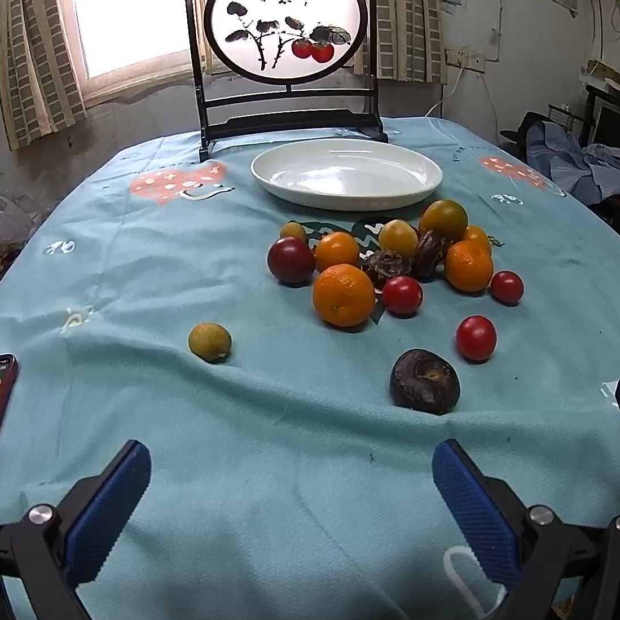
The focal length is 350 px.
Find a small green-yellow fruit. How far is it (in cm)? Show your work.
Position in the image: (209, 342)
Edge pixels: (187, 340), (231, 344)
Size in the image = sqrt((231 - 187)^2 + (344 - 340)^2) = 44 px
True size: about 3.0 cm
Depth = focal length * true size / size in the image = 350 * 3.0 / 44 = 23.9 cm
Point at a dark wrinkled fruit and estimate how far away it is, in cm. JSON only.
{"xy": [425, 381], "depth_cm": 19.0}
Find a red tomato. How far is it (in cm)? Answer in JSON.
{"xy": [475, 338], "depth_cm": 21.1}
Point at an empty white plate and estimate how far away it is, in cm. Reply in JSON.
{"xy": [347, 174], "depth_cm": 45.5}
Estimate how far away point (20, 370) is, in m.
0.239
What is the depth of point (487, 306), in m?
0.261
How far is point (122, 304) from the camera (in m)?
0.287
